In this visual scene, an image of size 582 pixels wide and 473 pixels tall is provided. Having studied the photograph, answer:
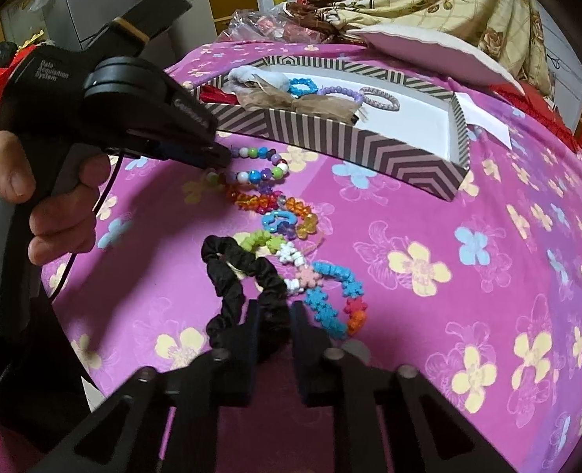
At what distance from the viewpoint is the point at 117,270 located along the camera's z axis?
152 mm

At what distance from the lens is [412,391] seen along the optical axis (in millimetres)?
57

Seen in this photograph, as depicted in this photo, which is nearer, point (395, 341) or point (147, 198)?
point (395, 341)

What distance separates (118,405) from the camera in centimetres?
4.5

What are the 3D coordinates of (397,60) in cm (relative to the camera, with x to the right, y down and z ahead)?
(28.3, -44.9, 44.9)

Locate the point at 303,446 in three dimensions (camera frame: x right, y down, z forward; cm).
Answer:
(0.9, 10.4, 8.6)

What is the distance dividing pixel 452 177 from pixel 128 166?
1.110 feet

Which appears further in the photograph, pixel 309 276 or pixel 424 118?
pixel 424 118

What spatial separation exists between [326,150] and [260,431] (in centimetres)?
21.5

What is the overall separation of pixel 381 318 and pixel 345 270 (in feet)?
0.117

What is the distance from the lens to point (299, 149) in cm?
21.9

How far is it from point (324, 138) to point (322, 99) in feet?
0.125

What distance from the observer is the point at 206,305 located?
0.135 meters

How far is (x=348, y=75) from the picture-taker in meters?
0.324

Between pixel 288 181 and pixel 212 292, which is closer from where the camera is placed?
pixel 212 292

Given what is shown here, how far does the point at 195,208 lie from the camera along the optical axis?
18.3 centimetres

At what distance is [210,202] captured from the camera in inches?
7.31

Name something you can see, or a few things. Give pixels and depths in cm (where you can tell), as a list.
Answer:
- black fabric scrunchie (240,279): 14.4 cm
- orange faceted-bead bracelet (279,206)
